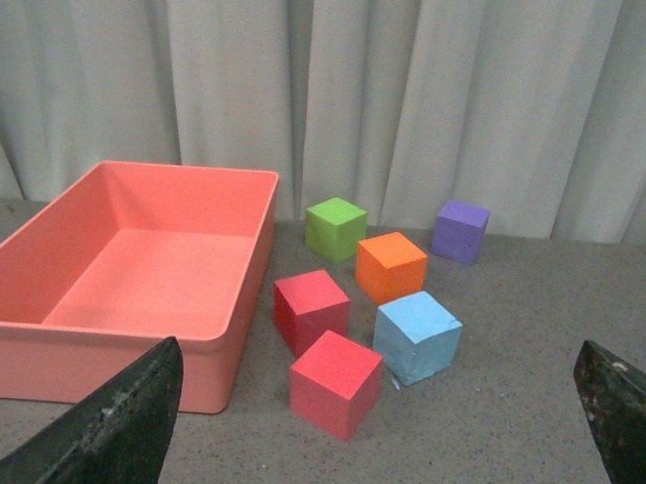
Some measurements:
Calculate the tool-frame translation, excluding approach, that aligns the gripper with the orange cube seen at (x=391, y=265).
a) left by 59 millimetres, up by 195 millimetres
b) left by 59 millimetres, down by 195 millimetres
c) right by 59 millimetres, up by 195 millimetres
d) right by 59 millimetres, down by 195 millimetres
d
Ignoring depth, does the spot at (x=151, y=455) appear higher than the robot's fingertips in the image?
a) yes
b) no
b
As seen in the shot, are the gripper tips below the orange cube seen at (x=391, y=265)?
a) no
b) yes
b
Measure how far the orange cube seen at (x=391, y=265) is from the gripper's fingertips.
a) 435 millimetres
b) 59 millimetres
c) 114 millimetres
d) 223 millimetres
a
